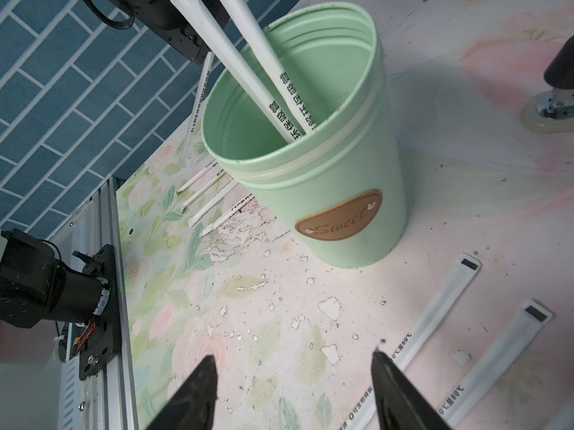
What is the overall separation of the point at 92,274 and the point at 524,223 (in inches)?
21.81

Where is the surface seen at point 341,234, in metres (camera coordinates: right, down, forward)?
(0.038, 0.013, 0.173)

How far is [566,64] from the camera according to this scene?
16.9 centimetres

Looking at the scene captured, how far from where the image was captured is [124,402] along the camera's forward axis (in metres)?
0.291

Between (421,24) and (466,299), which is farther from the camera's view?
(421,24)

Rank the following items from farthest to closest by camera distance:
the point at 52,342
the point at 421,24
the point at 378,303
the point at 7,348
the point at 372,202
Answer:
the point at 7,348 → the point at 52,342 → the point at 421,24 → the point at 378,303 → the point at 372,202

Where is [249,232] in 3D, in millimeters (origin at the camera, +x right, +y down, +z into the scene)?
(-47, 22, 312)

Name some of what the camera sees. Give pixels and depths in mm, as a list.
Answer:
- mint storage container [343, 207]: 149 mm

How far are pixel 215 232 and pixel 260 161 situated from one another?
247 millimetres

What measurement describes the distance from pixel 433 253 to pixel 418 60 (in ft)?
0.748

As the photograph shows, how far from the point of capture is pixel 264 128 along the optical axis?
189 mm

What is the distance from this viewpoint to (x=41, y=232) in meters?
0.581

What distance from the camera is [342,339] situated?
0.209m

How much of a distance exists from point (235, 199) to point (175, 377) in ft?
0.694

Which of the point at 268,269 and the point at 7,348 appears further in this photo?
the point at 7,348

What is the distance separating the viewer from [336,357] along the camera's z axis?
0.674 feet

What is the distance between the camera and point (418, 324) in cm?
18.9

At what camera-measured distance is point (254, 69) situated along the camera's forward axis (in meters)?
0.174
